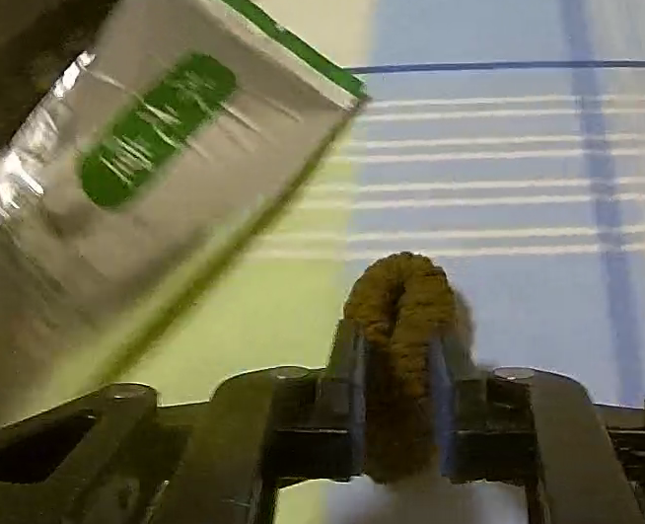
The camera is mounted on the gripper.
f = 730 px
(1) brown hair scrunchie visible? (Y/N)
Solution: Y
